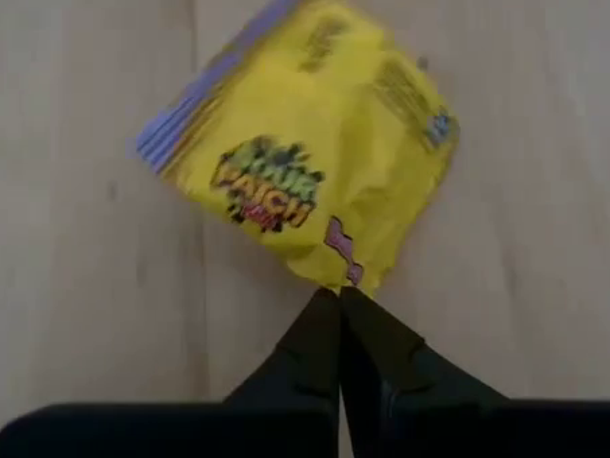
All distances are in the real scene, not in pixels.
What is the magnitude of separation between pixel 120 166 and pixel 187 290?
0.140 feet

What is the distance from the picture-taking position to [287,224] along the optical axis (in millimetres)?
98

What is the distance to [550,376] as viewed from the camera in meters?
0.13

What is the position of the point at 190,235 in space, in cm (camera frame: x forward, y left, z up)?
(12.6, 3.3, -0.2)

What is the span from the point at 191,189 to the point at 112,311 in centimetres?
4.8

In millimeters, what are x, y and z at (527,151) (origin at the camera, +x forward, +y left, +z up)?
(152, -76, 27)

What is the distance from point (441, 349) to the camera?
5.03 inches

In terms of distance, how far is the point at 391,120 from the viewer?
0.12 m

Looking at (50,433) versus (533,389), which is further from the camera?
(533,389)

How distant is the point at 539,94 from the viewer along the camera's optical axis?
0.522ft

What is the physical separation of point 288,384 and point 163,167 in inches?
2.20

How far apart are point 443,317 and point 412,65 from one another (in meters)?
0.07

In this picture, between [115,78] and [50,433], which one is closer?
[50,433]

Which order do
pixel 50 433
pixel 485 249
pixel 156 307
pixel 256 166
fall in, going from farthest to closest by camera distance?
pixel 485 249 > pixel 156 307 > pixel 256 166 > pixel 50 433

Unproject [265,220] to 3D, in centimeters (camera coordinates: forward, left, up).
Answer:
(9.6, 0.9, 0.2)

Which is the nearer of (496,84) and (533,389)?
(533,389)

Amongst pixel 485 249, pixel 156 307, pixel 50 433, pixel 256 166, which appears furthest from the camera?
pixel 485 249

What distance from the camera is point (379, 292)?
130 millimetres

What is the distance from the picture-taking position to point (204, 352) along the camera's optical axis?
0.386 feet

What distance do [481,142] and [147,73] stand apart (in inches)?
4.44

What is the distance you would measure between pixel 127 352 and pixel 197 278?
27 mm

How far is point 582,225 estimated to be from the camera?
147mm

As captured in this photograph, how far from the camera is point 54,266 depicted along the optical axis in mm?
118
